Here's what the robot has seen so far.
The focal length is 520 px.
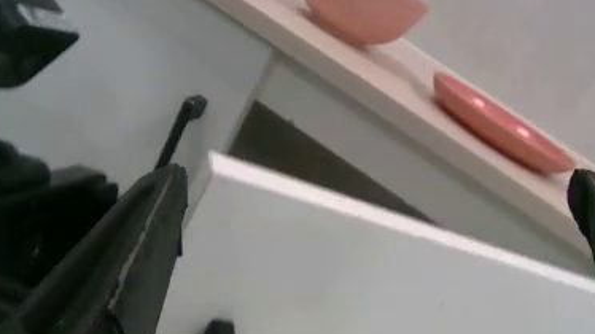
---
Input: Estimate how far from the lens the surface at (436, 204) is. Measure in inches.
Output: 16.6
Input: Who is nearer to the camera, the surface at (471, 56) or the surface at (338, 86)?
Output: surface at (338, 86)
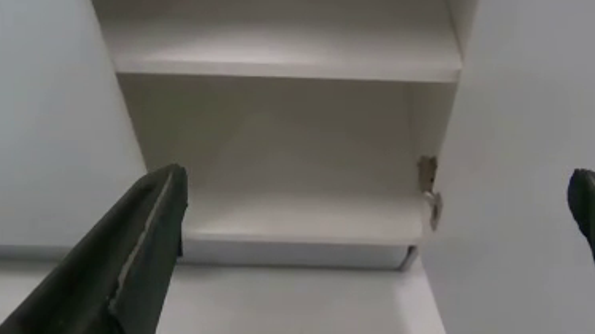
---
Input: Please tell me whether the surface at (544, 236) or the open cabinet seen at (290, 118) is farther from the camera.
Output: open cabinet seen at (290, 118)
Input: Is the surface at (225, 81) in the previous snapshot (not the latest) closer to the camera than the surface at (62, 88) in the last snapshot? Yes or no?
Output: Yes
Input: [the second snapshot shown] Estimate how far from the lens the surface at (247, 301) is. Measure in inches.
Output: 31.4
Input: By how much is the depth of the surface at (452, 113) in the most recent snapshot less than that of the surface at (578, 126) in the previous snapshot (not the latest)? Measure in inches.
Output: 12.2
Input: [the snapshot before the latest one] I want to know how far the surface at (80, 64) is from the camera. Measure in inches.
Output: 20.3
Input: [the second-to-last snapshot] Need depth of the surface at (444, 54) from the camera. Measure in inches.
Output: 37.5
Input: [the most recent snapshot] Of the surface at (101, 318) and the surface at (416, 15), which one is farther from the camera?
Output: surface at (416, 15)
